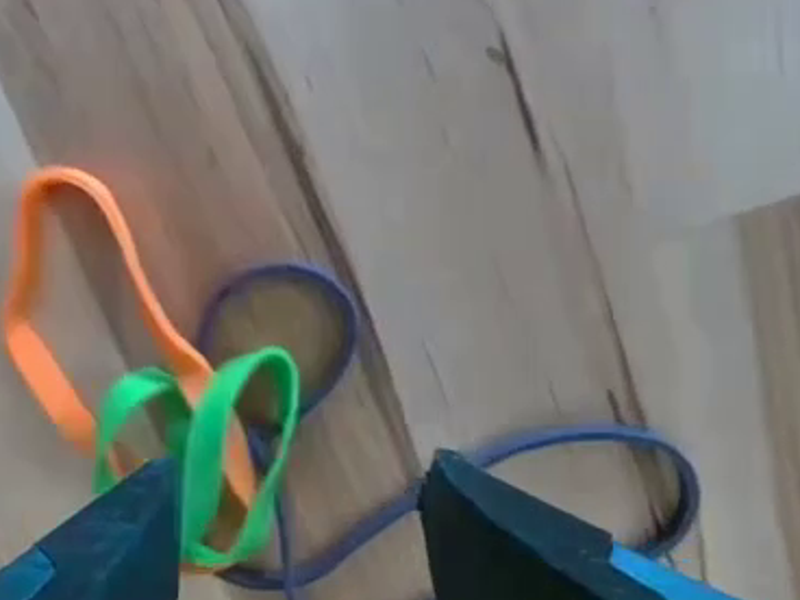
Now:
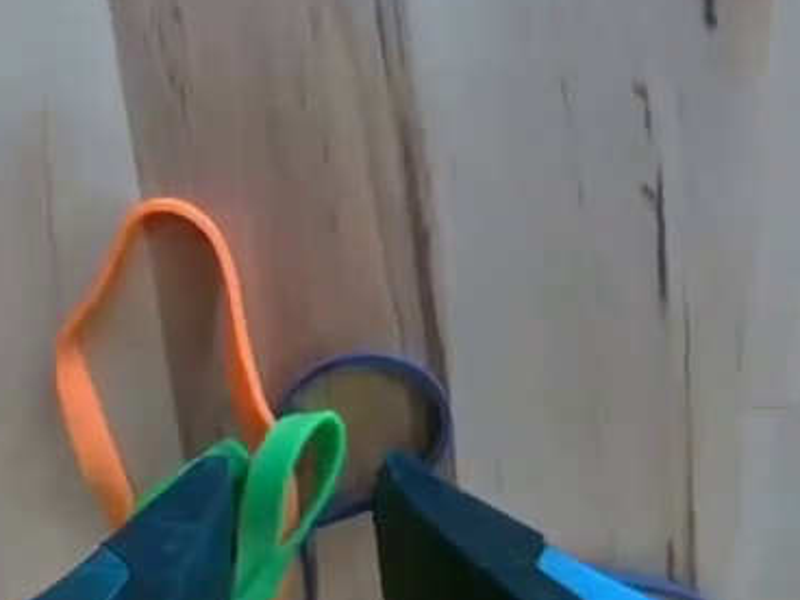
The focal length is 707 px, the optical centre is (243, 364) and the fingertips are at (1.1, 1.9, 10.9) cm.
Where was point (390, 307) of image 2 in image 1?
[283, 220]
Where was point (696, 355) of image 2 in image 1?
[585, 198]
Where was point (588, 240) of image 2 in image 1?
[449, 113]
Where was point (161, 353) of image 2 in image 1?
[90, 303]
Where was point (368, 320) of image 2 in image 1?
[266, 235]
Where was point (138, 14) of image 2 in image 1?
out of view
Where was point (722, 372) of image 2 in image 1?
[616, 209]
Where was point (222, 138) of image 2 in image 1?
[92, 101]
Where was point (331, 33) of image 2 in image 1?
out of view
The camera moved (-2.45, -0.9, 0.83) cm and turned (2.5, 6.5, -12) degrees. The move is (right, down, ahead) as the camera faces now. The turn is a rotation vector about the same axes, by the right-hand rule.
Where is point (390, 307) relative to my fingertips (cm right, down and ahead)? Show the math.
In image 1: (283, 220)
Lens distortion: small
With the camera's turn undone = (283, 220) rotated by (-2.5, -6.5, 12) degrees = (229, 255)
Parallax in x = 229 - 390 = -161 px
Pixels from centre = 229 - 243 = -14 px
Depth = (focal length * move right - pixels from centre * move ahead) / parallax = (707 * (-2.45) - (-14) * 0.83) / (-161) = (-1732.15 - (-11.62)) / (-161) = -1720.53 / (-161) = 10.7 cm
Right of the camera = (x - centre x) * depth / focal length = (390 - 243) * 10.7 / 707 = 2.2 cm
Down from the camera = (y - centre y) * depth / focal length = (307 - 364) * 10.7 / 707 = -0.9 cm
From the fingertips = (right, down, depth) - fingertips = (2.2, -0.9, 10.7) - (1.1, 1.9, 10.9) = (1.1, -2.8, -0.2) cm
Between the fingers? no
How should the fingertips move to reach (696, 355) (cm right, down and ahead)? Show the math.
In image 1: (585, 198)
Lens distortion: small
With the camera's turn undone = (585, 198) rotated by (-2.5, -6.5, 12) degrees = (511, 299)
Parallax in x = 511 - 696 = -185 px
Pixels from centre = 511 - 243 = 268 px
Depth = (focal length * move right - pixels from centre * move ahead) / parallax = (707 * (-2.45) - 268 * 0.83) / (-185) = (-1732.15 - 222.44) / (-185) = -1954.59 / (-185) = 10.6 cm
Right of the camera = (x - centre x) * depth / focal length = (696 - 243) * 10.6 / 707 = 6.8 cm
Down from the camera = (y - centre y) * depth / focal length = (355 - 364) * 10.6 / 707 = -0.1 cm
From the fingertips = (right, down, depth) - fingertips = (6.8, -0.1, 10.6) - (1.1, 1.9, 10.9) = (5.7, -2.0, -0.3) cm
Between the fingers? no
